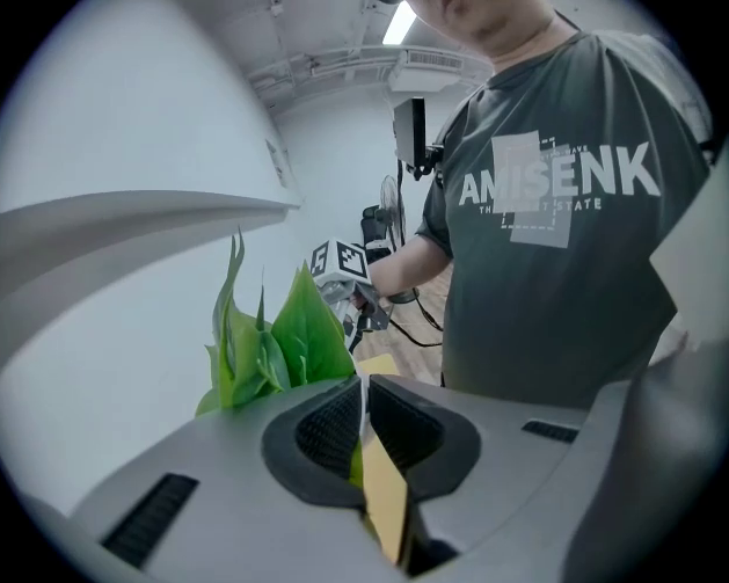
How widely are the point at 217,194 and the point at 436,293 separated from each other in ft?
7.188

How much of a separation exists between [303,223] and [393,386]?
2799 mm

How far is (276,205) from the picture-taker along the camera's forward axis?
1.467 meters

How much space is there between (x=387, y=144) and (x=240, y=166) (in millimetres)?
2383

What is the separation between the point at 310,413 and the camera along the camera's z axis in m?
0.062

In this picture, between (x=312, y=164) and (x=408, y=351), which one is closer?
(x=408, y=351)

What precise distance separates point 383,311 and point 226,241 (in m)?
0.926

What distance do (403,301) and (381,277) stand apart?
1.823 metres

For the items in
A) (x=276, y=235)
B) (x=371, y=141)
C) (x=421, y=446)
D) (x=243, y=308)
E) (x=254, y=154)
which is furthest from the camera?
(x=371, y=141)

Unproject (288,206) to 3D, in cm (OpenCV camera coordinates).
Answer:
(-89.4, -99.2, 183.3)

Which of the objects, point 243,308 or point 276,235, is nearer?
point 243,308

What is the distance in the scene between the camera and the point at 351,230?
104.61 inches

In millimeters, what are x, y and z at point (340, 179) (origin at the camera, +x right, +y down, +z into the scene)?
(-369, -1716, 2380)

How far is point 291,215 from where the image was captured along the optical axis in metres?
2.095

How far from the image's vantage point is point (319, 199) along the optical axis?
247.5 centimetres

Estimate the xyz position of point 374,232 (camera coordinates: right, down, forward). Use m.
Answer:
(0.149, -0.842, 2.408)

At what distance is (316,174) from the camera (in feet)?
7.663

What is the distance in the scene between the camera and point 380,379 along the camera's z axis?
0.097 meters

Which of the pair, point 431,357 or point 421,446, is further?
point 431,357

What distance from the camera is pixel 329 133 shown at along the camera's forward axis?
2114 millimetres

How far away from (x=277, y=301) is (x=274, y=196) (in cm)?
89.9

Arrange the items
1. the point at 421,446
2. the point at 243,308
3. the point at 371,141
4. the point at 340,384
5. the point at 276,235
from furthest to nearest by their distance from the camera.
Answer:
the point at 371,141 → the point at 276,235 → the point at 243,308 → the point at 340,384 → the point at 421,446

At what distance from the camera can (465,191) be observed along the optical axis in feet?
0.593
